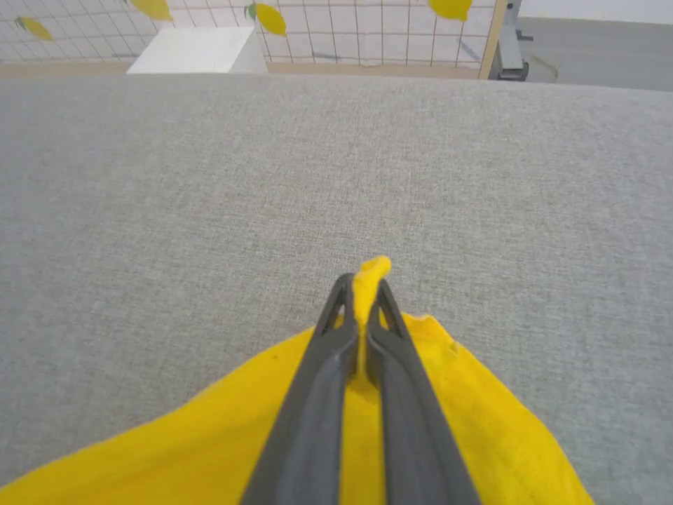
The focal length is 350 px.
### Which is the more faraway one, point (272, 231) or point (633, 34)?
Point (633, 34)

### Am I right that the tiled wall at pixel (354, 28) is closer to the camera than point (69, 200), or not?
No

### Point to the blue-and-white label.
I can't answer that: there isn't a blue-and-white label in the photo.

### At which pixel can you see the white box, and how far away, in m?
(196, 52), 0.67 m

